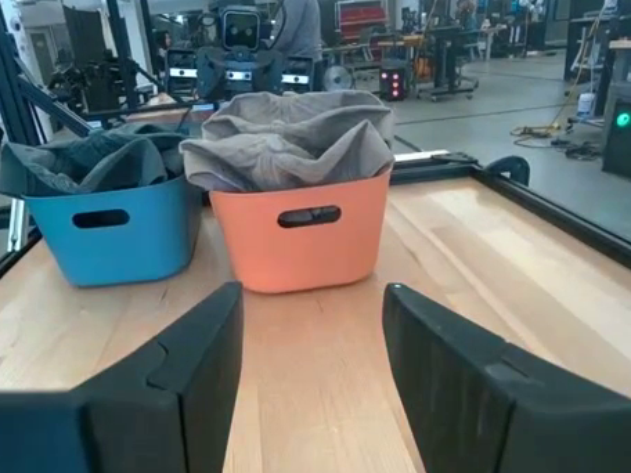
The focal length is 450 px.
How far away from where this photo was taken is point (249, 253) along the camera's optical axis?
1.493 ft

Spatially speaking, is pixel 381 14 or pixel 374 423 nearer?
pixel 374 423

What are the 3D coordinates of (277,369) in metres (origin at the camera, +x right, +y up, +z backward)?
(-0.032, -0.109, -0.369)

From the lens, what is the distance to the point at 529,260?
1.694 ft

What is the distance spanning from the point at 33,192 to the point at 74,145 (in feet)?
0.217

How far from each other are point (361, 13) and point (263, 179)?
559.9 cm

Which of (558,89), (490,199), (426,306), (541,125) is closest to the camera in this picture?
(426,306)

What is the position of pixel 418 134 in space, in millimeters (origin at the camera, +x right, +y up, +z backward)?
(1025, 1027, -4703)

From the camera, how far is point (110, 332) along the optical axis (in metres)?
0.424

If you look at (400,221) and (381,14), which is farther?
(381,14)

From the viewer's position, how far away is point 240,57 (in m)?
0.554

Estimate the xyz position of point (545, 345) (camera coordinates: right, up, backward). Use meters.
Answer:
(0.185, -0.088, -0.386)

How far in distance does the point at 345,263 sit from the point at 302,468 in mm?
234

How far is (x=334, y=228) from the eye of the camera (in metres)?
0.458

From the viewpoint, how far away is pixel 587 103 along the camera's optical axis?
162.70 inches

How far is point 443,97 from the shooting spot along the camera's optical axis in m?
5.960

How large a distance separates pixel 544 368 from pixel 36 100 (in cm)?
77.9

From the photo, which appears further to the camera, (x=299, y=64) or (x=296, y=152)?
(x=299, y=64)

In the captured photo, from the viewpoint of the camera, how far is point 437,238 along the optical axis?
1.915 feet

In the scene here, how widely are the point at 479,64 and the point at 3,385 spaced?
250.95 inches

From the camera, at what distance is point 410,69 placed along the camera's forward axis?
575.3 cm

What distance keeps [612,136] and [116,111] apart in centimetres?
328.0

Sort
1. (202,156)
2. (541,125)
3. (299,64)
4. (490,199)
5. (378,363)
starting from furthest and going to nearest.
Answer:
1. (541,125)
2. (490,199)
3. (299,64)
4. (202,156)
5. (378,363)
